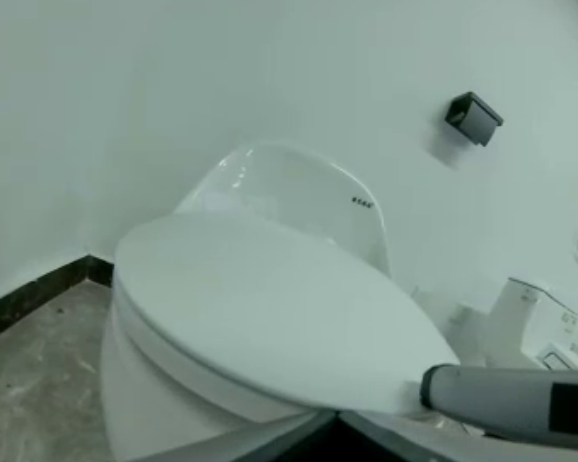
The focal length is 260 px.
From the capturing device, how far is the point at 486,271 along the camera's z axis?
3.016 feet

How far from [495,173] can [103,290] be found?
1.542 metres

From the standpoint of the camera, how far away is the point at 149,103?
2.645 ft

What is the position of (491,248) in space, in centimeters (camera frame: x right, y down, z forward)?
(86.7, 3.8, 90.7)

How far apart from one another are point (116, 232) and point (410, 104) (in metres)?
1.100

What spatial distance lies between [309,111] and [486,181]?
29.10 inches

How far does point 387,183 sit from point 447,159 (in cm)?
26.4

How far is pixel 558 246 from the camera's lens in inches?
36.50

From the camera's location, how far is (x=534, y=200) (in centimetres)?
88.5

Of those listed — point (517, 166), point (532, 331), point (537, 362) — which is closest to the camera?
point (537, 362)

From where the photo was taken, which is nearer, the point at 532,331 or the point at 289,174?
the point at 289,174

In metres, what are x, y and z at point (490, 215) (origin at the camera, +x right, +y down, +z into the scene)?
(0.824, -0.100, 0.887)

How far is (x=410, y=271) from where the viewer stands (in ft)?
2.977

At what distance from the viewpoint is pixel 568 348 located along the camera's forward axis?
0.615 meters

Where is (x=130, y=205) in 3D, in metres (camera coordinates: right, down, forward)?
(-0.537, -0.102, 0.846)

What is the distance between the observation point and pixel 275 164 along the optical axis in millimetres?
545

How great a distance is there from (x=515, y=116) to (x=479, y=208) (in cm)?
45.2

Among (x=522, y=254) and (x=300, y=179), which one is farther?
(x=522, y=254)

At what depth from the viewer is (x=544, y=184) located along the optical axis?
0.877 metres

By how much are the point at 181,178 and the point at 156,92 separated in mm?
300

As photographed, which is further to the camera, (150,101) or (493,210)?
(493,210)

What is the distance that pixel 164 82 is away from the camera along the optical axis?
2.620 ft

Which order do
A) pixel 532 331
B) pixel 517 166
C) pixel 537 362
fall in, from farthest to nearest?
pixel 517 166
pixel 532 331
pixel 537 362
